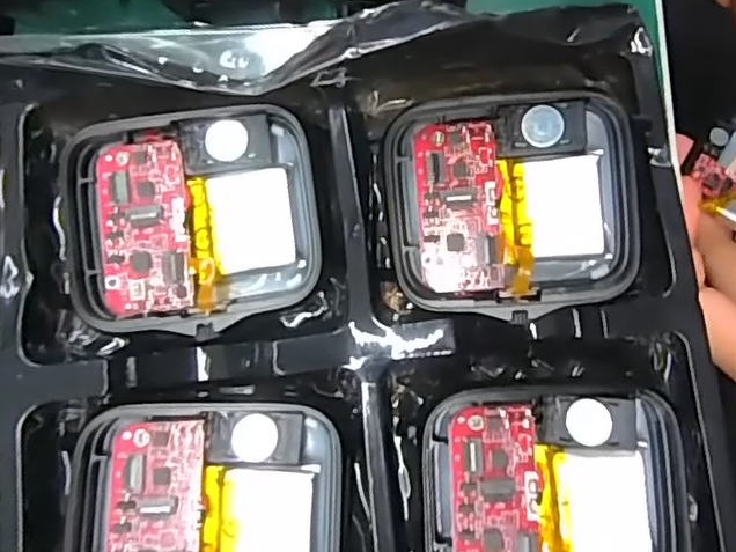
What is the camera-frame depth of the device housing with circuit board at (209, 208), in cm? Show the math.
Opposite edges: (65, 221), (318, 221)
Physical size across the line of sight ≈ 4.5 cm
Size in the image = 318 − 65 = 253 px
Focal length ≈ 670 px
Depth = focal length × physical size / size in the image = 670 × 4.5 / 253 = 11.9 cm
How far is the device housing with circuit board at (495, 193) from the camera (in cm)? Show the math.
Opposite edges: (386, 206), (637, 206)
Physical size across the line of sight ≈ 4.3 cm
Size in the image = 637 − 386 = 251 px
Depth = focal length × physical size / size in the image = 670 × 4.3 / 251 = 11.5 cm
